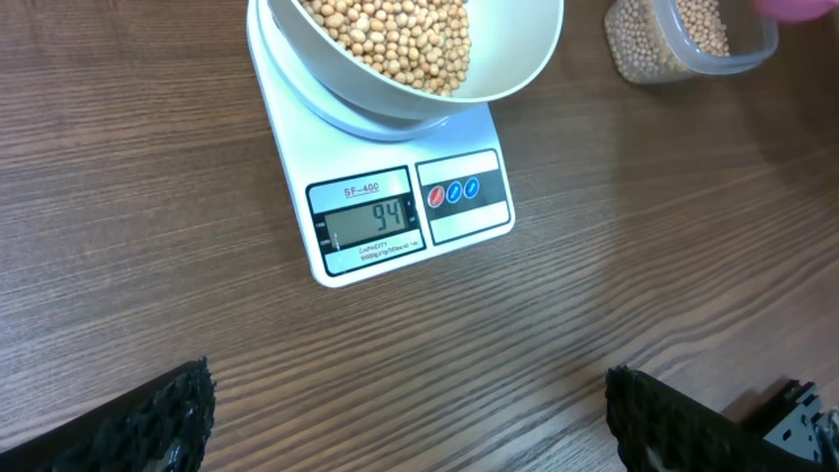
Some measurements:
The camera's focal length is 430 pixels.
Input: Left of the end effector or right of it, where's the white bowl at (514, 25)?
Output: right
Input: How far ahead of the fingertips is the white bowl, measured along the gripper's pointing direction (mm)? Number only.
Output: 222
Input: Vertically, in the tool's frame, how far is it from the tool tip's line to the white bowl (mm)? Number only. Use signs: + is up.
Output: 74
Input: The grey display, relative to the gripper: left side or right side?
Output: left
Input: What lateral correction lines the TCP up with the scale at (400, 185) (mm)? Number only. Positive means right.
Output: -13
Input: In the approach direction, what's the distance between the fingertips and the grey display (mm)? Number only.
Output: 168
